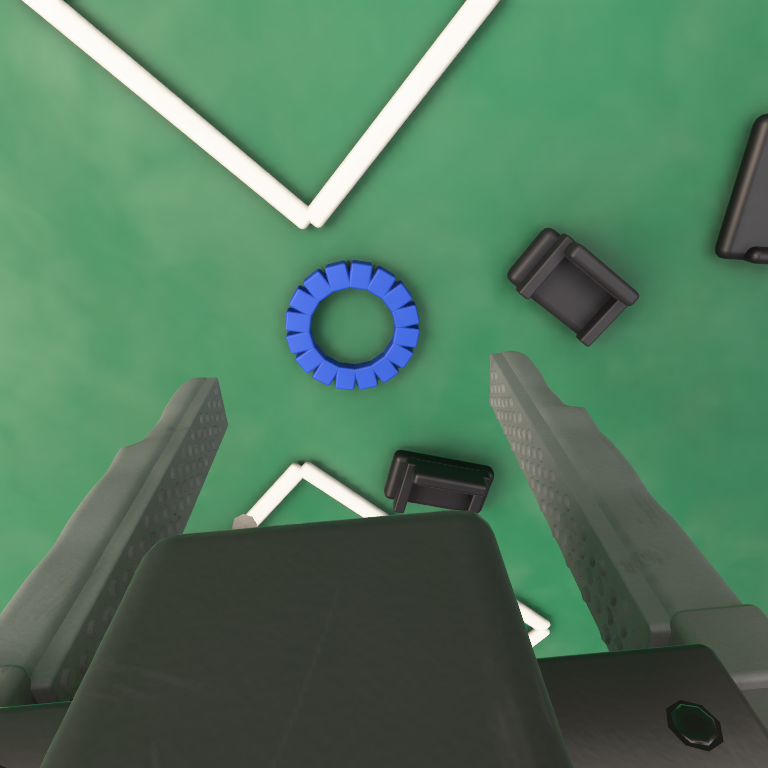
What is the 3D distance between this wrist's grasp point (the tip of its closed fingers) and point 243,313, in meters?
0.072

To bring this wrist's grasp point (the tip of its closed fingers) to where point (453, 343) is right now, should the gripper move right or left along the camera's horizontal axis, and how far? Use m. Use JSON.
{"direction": "right", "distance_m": 0.036}

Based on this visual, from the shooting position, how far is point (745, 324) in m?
0.227

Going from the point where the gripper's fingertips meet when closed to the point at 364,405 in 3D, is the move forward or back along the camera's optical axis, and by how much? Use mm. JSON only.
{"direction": "forward", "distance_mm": 66}

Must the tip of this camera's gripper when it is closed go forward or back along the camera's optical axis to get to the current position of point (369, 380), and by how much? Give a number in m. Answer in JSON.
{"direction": "forward", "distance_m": 0.055}

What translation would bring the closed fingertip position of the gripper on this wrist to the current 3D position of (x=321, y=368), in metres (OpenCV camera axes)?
(-0.017, -0.008, 0.052)

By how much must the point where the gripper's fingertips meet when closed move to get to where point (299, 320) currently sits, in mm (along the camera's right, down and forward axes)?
(-24, -26, 43)

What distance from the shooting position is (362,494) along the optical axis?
0.254 metres

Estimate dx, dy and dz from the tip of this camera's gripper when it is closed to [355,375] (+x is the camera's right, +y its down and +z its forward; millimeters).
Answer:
(-3, -5, 54)

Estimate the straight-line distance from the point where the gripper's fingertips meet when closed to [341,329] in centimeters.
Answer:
5.7

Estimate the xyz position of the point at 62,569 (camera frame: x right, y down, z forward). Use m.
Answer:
(-0.054, 0.031, 0.093)

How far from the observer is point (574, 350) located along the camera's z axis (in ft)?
0.750

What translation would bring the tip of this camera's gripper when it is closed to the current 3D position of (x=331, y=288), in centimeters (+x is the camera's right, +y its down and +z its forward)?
(-1.1, -3.7, 3.8)

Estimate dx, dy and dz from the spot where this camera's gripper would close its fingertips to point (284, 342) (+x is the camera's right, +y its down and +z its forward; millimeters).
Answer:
(-31, -18, 53)

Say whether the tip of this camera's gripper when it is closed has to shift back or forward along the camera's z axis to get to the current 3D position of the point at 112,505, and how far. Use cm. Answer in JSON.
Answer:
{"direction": "back", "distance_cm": 6.1}

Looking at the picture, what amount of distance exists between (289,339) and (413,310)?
4.9cm

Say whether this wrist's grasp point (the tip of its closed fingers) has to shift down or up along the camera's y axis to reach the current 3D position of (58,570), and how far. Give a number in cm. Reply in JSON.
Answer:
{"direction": "down", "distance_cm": 2.9}

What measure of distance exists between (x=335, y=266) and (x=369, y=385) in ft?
0.163

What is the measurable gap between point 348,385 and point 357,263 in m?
0.049

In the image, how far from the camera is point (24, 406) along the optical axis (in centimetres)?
22.8
